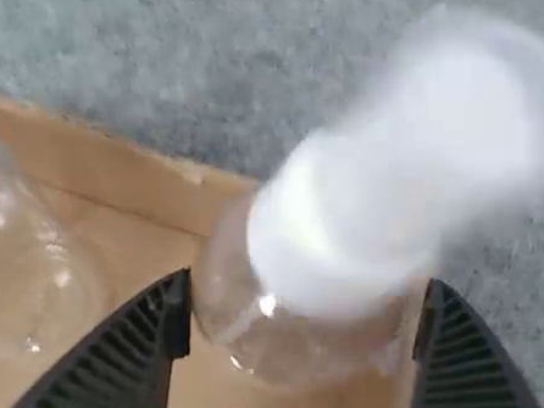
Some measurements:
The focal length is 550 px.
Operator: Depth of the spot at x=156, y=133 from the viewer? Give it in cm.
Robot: 25.8 cm
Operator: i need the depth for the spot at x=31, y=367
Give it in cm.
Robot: 21.5 cm
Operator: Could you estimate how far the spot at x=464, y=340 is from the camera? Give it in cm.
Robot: 11.0 cm
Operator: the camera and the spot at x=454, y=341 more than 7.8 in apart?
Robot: No
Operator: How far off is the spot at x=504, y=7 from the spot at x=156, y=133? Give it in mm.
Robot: 203 mm
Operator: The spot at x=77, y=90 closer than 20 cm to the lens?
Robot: No
